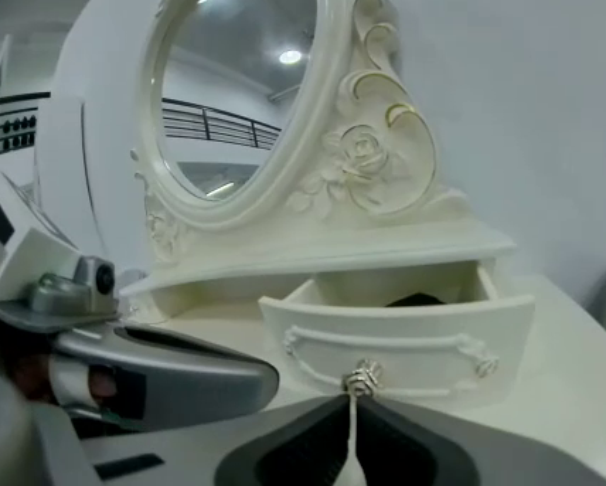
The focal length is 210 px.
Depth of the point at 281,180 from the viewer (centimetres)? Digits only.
31.7
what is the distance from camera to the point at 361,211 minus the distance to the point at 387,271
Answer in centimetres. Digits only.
11.5
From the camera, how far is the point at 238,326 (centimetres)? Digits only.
30.0
